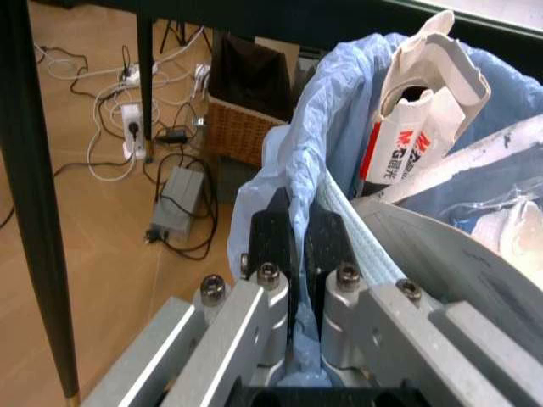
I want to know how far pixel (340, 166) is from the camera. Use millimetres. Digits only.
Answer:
172
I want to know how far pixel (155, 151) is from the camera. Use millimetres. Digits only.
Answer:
1244
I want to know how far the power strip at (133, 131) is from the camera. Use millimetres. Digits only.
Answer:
1114
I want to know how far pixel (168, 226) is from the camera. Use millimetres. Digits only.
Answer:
976
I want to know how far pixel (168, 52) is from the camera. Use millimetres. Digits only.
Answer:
1773
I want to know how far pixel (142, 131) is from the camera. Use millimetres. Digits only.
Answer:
1118
